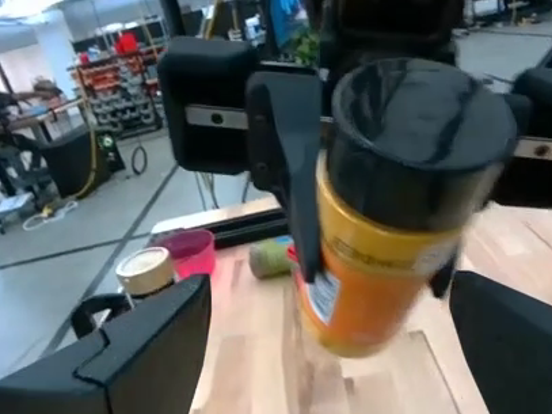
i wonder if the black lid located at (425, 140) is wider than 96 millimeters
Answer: No
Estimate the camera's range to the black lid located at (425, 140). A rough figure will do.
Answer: Approx. 100 millimeters
